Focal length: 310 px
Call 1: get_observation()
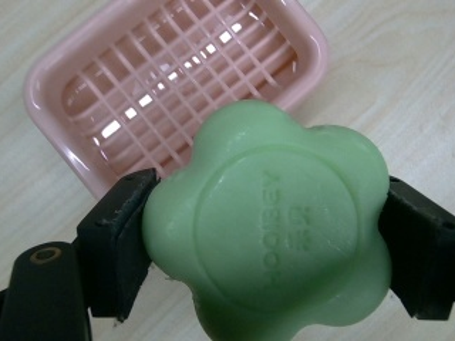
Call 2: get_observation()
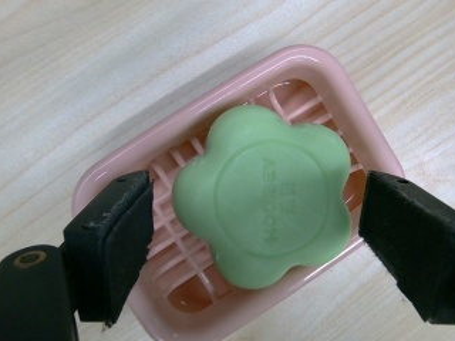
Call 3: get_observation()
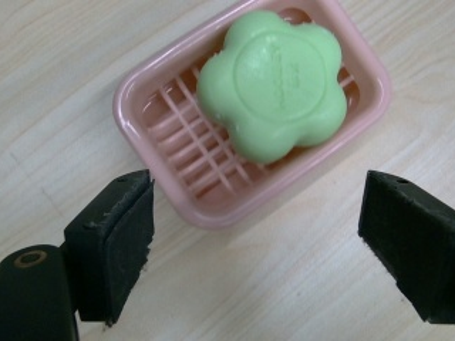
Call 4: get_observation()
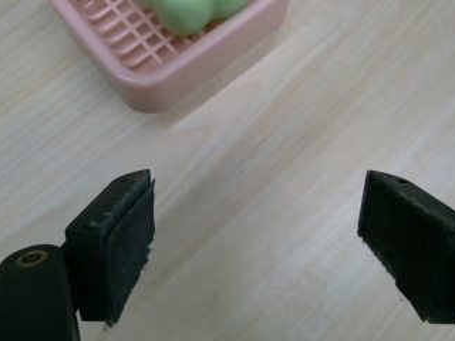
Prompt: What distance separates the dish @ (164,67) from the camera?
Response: 15.2 centimeters

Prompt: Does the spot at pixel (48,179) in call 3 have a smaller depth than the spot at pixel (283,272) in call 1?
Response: no

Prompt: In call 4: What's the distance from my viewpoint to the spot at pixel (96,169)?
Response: 17.4 centimeters

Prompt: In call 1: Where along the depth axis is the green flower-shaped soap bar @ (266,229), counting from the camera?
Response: 7.1 centimeters

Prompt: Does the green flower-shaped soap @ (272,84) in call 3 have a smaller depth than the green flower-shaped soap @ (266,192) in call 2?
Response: no

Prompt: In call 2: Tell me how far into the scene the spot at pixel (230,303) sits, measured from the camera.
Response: 12.7 centimeters

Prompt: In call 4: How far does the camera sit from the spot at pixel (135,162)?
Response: 17.6 centimeters

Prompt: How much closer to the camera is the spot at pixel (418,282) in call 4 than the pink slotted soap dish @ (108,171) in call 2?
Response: 4.7 centimeters

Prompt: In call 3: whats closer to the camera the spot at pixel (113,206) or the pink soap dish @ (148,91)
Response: the spot at pixel (113,206)

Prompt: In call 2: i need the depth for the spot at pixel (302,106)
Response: 14.4 centimeters

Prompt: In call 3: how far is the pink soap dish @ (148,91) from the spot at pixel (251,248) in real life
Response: 9.9 centimeters

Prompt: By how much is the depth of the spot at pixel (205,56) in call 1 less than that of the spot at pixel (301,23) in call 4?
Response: 4.1 centimeters

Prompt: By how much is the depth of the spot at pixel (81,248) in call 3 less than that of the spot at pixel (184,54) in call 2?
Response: 8.3 centimeters

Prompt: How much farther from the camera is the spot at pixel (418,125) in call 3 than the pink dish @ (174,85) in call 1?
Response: 2.7 centimeters

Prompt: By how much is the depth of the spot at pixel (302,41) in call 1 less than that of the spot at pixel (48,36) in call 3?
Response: 3.0 centimeters

